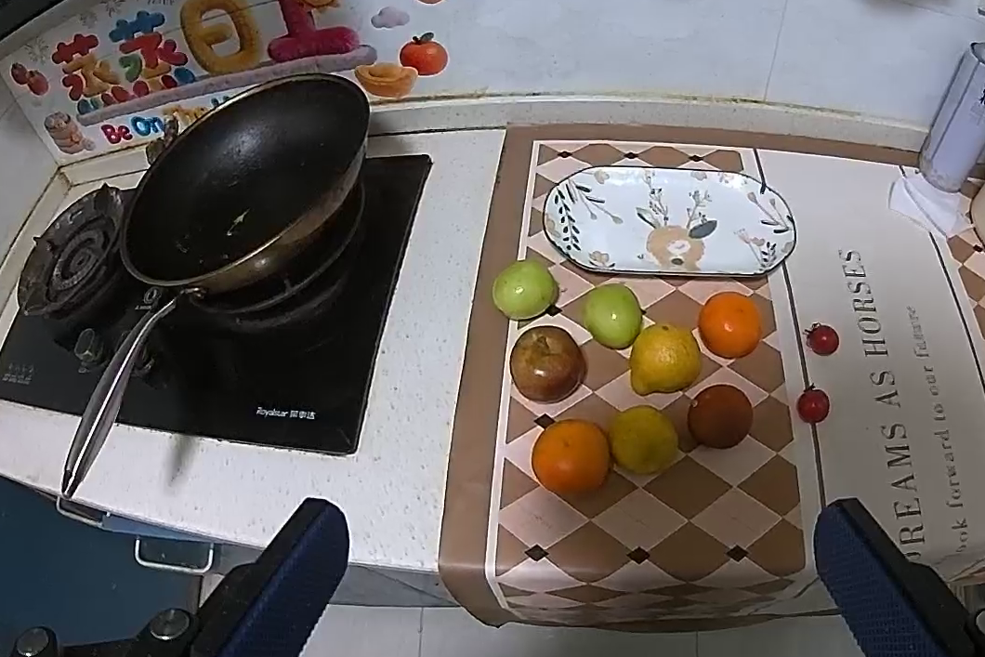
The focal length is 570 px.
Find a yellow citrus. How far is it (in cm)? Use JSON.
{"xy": [644, 438], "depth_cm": 45.0}
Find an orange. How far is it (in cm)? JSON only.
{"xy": [729, 324], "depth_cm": 51.4}
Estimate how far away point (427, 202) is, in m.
0.664
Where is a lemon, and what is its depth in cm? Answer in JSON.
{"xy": [664, 357], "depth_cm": 48.8}
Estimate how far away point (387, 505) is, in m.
0.469
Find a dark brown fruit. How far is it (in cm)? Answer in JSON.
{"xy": [720, 415], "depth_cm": 46.4}
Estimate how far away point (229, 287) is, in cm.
45.9
